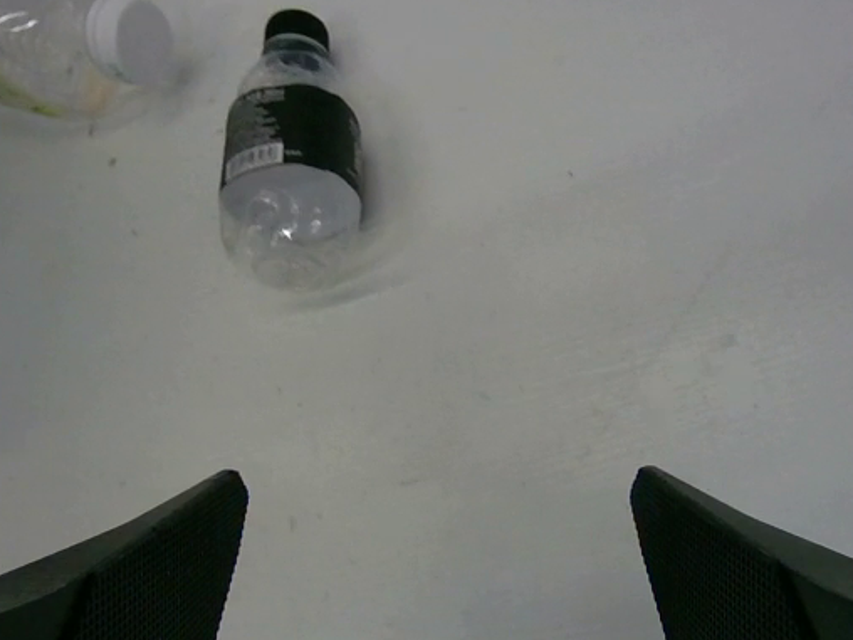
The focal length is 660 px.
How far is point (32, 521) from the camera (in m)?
0.358
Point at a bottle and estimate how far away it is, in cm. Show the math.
Position in the image: (291, 158)
Edges: (225, 150), (360, 150)
Size in pixels = 360 − 225 = 135 px
Actual size ≈ 5.7 cm
Distance = focal length × actual size / size in pixels = 660 × 5.7 / 135 = 27.9 cm
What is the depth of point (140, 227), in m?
0.361
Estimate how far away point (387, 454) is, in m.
0.308
